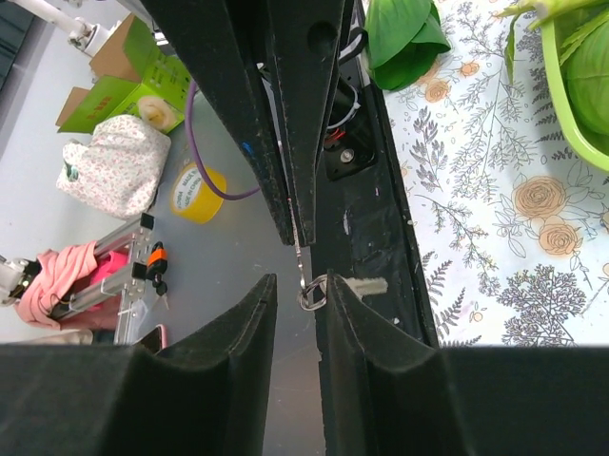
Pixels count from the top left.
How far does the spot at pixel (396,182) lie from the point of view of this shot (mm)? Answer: 418
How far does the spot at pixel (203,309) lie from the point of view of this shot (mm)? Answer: 557
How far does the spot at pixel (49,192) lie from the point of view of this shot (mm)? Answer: 1967
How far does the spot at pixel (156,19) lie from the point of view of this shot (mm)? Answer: 89
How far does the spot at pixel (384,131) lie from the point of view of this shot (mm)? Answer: 451
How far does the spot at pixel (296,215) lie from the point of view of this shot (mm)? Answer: 139
